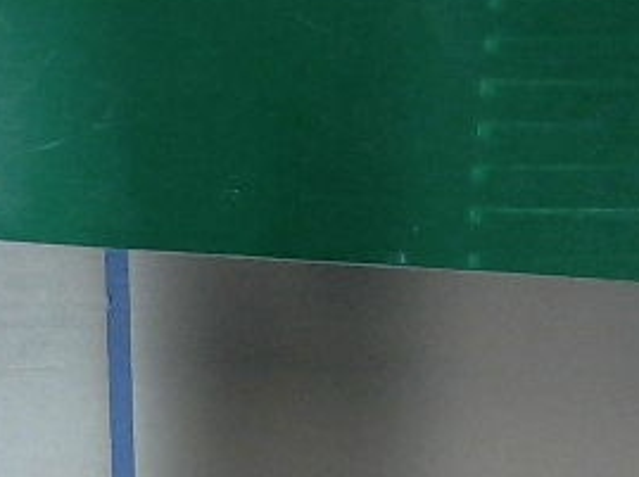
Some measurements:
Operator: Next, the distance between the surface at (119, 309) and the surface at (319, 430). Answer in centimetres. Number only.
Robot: 10
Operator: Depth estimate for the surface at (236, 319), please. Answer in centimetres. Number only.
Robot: 47
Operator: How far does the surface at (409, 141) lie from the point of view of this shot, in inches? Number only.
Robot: 16
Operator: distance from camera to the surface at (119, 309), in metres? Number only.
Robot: 0.46
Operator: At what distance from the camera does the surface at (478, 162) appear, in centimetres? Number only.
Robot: 40
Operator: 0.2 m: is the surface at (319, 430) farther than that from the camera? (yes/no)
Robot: Yes
